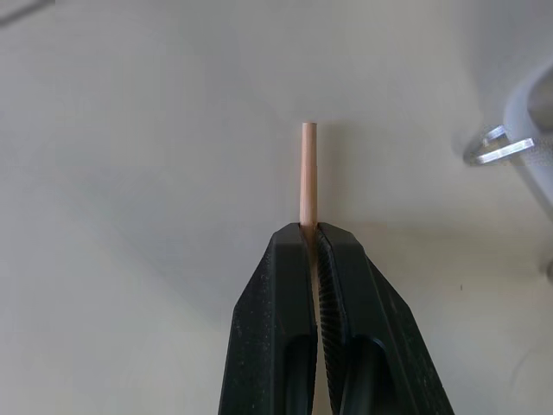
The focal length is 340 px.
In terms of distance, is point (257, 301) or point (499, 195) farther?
point (499, 195)

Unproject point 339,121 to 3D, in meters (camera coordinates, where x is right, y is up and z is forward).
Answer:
(0.020, 0.028, 0.111)

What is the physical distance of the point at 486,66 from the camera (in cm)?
11.5

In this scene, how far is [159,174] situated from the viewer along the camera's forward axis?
10.6cm

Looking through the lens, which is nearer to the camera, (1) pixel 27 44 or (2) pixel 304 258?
(2) pixel 304 258

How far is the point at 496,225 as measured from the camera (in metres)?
0.12

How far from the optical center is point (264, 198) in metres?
0.11

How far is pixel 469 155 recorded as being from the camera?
11.6cm

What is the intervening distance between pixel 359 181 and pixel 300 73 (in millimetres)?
39

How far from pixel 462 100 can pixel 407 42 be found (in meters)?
0.03

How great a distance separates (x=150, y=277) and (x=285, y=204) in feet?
0.16

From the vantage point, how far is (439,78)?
0.12 meters

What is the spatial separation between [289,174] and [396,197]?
3.6 cm

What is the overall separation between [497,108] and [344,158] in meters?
0.06

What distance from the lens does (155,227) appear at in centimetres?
10.6

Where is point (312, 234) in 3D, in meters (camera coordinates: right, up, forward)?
(0.011, -0.008, 0.105)

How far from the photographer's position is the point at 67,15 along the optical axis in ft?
0.34

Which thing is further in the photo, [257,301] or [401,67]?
[401,67]

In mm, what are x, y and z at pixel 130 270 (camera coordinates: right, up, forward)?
(-46, -19, 107)

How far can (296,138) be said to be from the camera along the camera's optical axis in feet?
0.36
